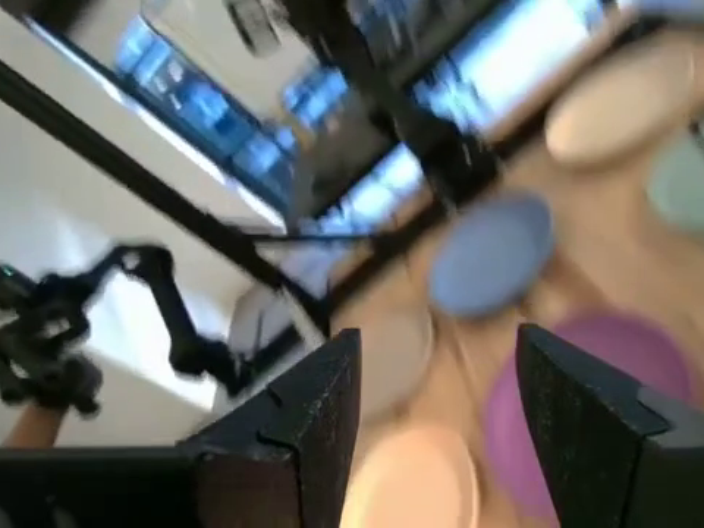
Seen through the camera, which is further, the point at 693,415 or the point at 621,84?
the point at 621,84

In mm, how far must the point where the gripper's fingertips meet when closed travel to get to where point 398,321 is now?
628

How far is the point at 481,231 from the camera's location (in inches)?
27.16

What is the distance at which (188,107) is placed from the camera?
3344 millimetres

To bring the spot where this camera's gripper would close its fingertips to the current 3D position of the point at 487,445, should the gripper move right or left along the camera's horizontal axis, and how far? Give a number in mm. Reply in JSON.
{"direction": "right", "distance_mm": 112}

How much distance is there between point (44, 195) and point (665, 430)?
3358mm

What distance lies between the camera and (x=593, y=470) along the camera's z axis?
0.07 m

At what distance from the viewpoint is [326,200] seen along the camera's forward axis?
114.9cm

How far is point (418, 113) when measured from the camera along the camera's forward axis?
72.4 centimetres

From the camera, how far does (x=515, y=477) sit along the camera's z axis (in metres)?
0.42

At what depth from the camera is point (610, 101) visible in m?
0.66

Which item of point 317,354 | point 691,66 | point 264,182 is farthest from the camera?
point 264,182

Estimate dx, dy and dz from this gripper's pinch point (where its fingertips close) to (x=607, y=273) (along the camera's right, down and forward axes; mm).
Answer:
(255, -9, 381)

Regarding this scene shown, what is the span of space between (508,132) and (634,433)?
812 millimetres

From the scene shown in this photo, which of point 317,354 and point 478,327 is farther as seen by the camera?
point 478,327

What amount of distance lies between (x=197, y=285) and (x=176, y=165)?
84.6 cm

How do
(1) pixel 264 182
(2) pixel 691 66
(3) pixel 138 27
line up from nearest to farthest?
(2) pixel 691 66 → (3) pixel 138 27 → (1) pixel 264 182

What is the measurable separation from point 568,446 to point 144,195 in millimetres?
797

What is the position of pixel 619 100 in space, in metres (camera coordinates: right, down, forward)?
(0.383, -0.234, 0.645)

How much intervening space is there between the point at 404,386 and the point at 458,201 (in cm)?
33.1

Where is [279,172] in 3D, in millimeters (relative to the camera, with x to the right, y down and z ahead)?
(-525, -674, 3567)

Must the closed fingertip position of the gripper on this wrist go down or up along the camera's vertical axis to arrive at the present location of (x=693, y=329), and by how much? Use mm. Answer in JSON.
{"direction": "down", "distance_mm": 38}

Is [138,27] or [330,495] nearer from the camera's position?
[330,495]

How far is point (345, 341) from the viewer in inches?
3.75

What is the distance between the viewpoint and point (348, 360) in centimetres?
8.5

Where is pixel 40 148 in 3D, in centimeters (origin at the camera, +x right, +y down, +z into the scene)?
(-180.7, -67.0, 292.4)

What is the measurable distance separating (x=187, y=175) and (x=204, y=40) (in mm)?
891
